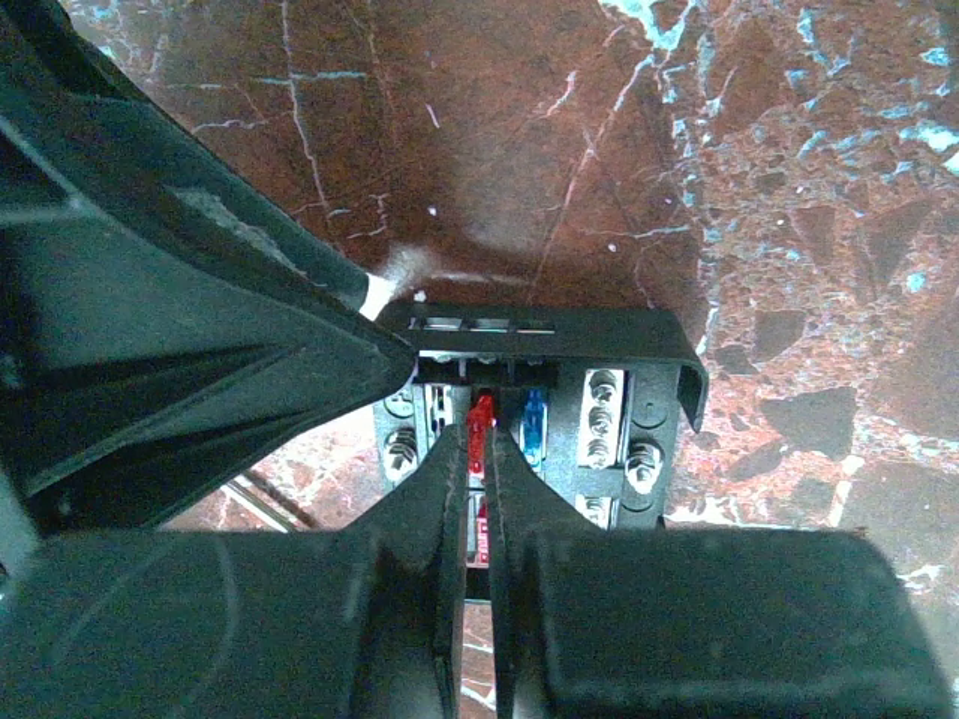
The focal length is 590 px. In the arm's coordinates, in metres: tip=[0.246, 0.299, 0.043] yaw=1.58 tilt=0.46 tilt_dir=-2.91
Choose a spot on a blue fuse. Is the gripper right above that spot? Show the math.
Blue fuse: at (534, 412)
Going straight down, the gripper lands at: (476, 378)
Error right in the picture ≈ 0.018 m
Error up in the picture ≈ 0.005 m, after correcting for the viewing angle (in raw pixels, the point is below the landing spot)
Picture right, in the arm's axes = (cos(yaw), sin(yaw)) = (cos(1.58), sin(1.58)) = (-0.009, 1.000)
Picture up, in the arm's axes = (-sin(yaw), cos(yaw)) = (-1.000, -0.009)
Move = error right × picture right + error up × picture up = 0.018 × (-0.009, 1.000) + 0.005 × (-1.000, -0.009) = (-0.005, 0.018) m
New position = tip + move = (0.246, 0.299) + (-0.005, 0.018) = (0.241, 0.317) m
Distance to move = √((-0.005)² + 0.018²) = 0.019 m
Lined up (within 0.02 m)? 0.019 < 0.02, so yes
